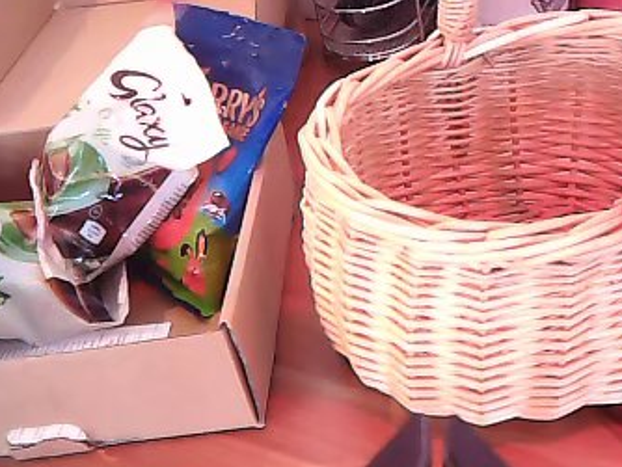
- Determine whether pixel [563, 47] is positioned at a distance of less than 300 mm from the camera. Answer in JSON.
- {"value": false}
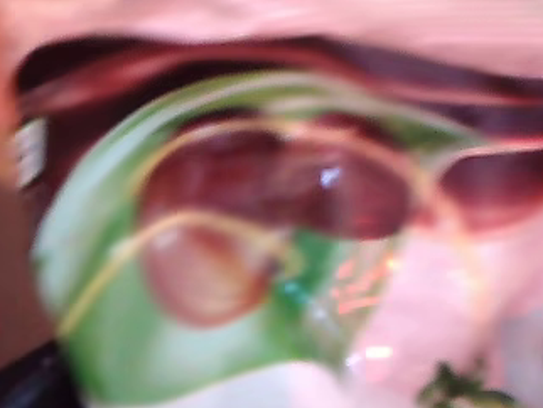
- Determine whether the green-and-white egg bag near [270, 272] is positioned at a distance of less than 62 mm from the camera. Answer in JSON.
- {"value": false}
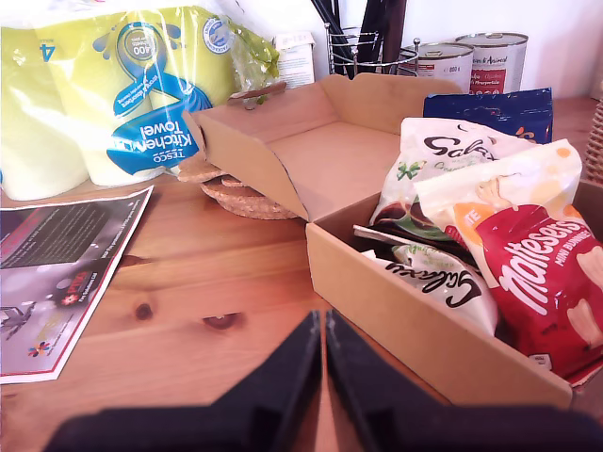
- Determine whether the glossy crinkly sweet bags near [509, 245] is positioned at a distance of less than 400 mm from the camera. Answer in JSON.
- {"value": true}
